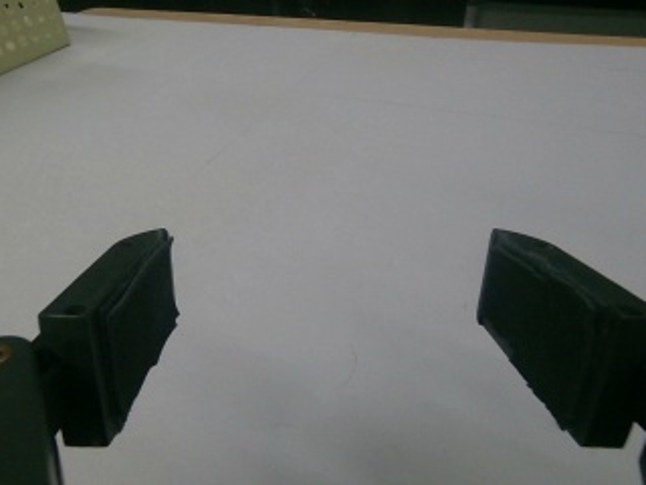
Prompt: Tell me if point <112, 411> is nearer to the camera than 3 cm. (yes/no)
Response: no

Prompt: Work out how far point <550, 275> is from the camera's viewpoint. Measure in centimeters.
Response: 7.9 cm

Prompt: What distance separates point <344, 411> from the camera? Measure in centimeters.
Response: 15.2 cm

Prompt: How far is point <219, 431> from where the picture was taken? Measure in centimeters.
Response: 14.8 cm

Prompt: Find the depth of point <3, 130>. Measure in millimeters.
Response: 336 mm

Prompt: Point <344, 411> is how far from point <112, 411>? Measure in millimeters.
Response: 99 mm

